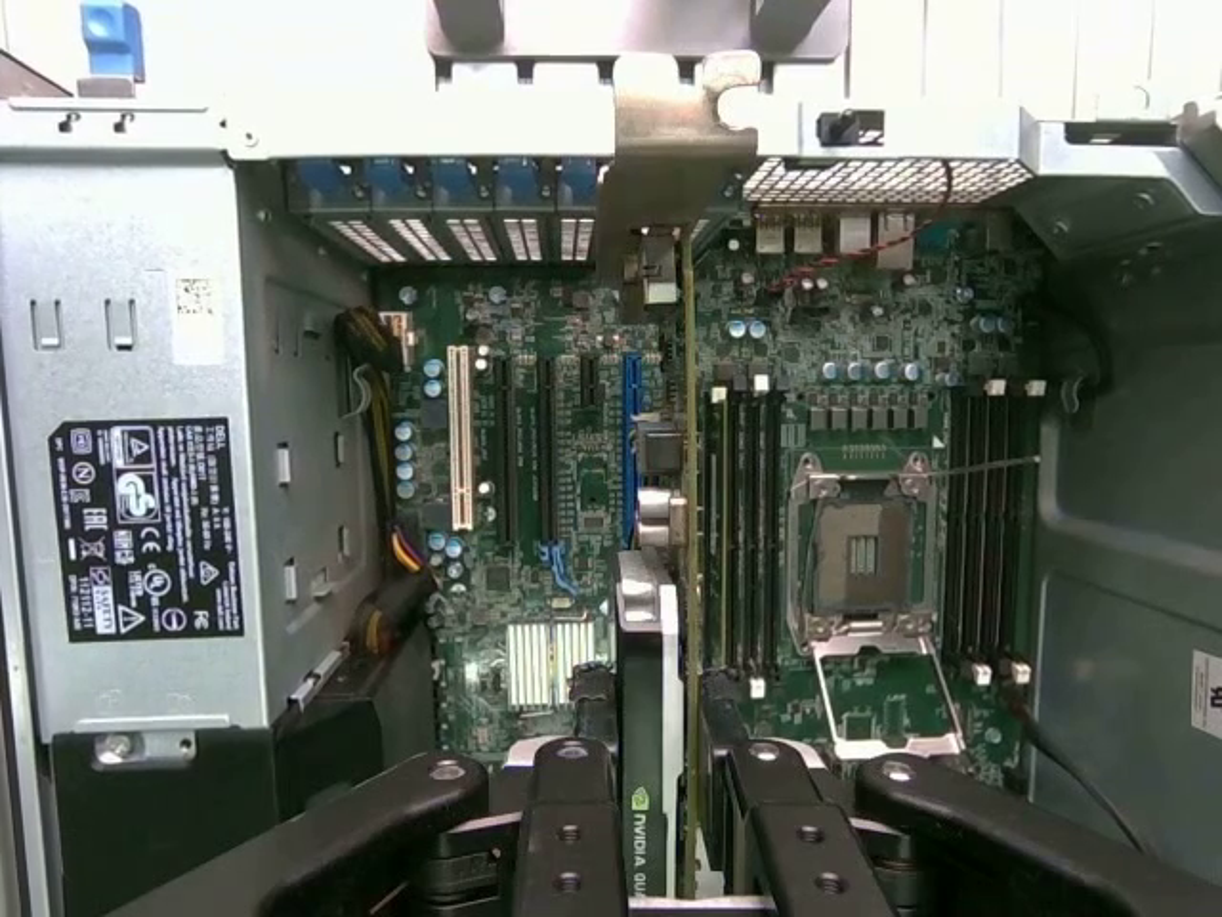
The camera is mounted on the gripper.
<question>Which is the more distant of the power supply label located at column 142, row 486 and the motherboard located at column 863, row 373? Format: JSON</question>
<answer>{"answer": "motherboard"}</answer>
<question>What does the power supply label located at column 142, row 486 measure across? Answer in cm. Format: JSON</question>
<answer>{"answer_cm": 4.9}</answer>
